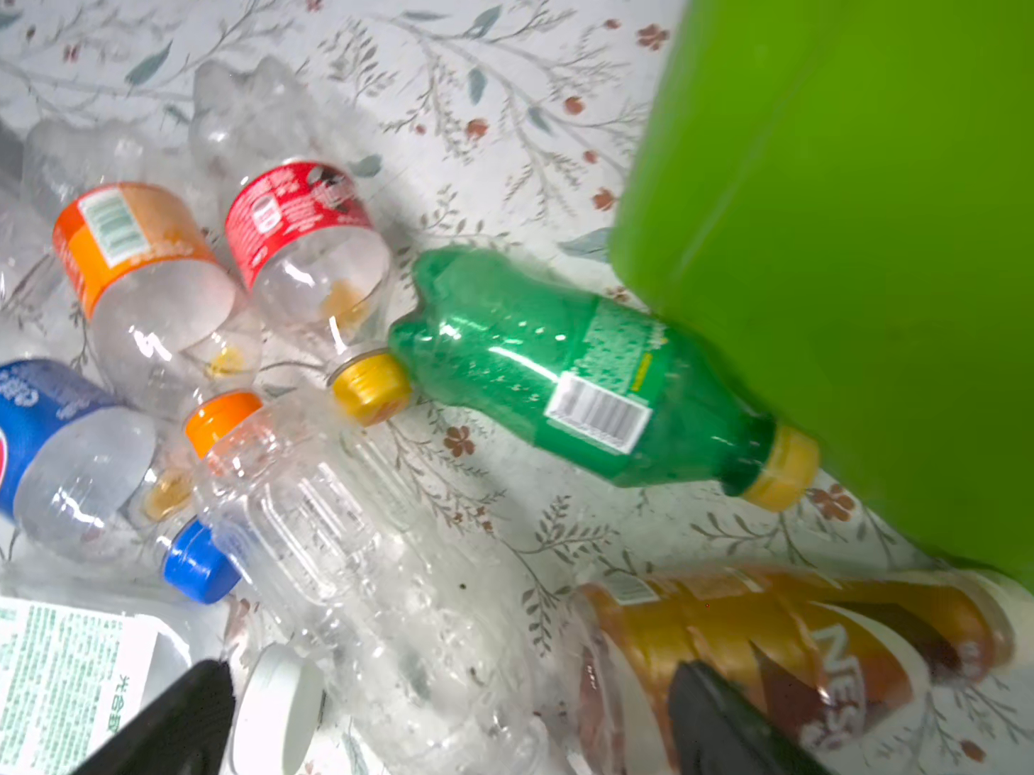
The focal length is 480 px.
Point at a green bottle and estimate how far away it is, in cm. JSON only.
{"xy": [570, 376], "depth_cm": 16.3}
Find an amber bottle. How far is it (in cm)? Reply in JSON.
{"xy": [791, 647], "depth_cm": 14.3}
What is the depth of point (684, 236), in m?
0.17
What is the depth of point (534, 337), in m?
0.17
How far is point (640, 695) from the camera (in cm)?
13.7
